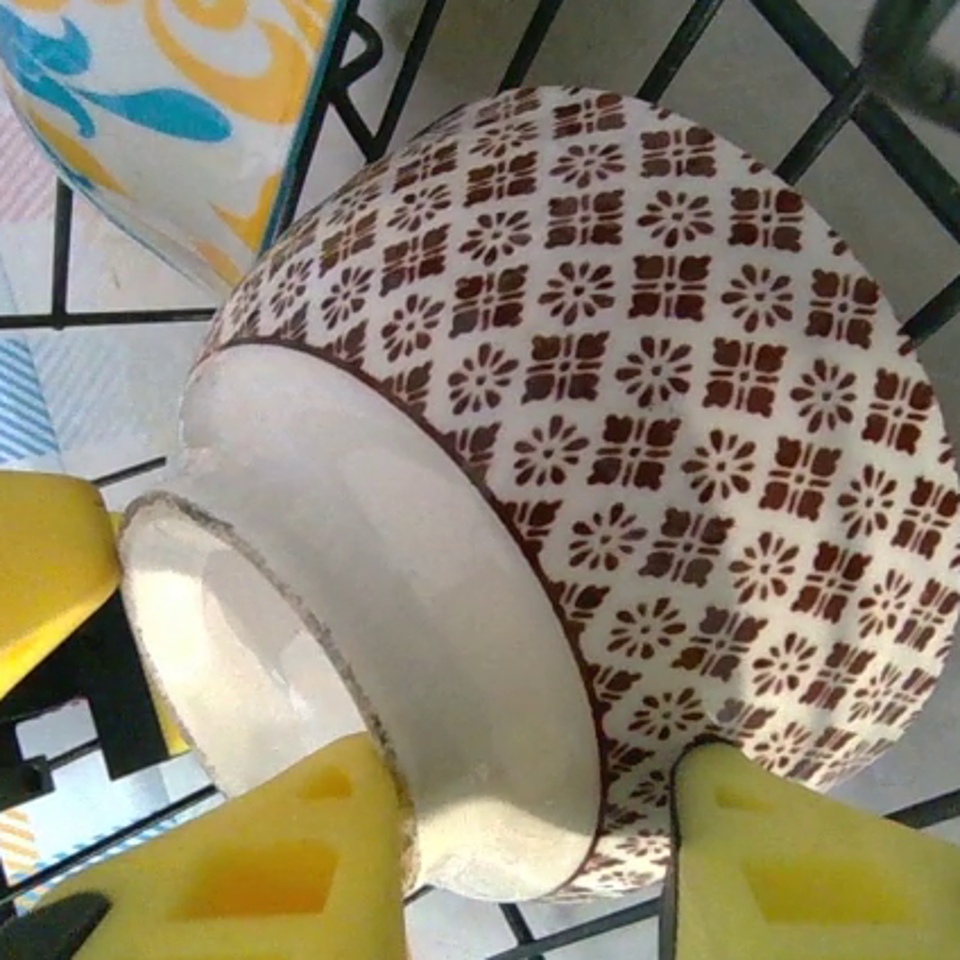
Q1. the brown-flowered ceramic bowl, width
Reply in plain English.
A1. 0.071 metres, roughly.

Q2. Estimate the camera's range to the brown-flowered ceramic bowl. Reply in plain English.
A2. I'd say 0.079 metres.

